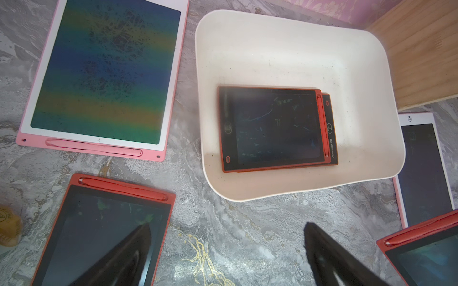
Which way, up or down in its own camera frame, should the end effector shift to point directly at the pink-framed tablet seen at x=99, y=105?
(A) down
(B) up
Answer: B
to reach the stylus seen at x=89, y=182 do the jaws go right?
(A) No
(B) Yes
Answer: A
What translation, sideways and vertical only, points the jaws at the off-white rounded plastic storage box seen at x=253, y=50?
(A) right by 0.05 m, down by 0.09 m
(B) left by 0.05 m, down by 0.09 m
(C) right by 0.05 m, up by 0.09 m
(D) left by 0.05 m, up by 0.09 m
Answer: C
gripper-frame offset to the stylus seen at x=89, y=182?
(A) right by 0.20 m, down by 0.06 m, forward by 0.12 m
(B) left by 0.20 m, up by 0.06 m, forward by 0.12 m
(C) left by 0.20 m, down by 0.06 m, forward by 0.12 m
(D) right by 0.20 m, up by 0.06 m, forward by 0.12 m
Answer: C
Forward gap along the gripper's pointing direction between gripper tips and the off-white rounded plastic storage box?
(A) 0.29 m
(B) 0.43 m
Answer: A
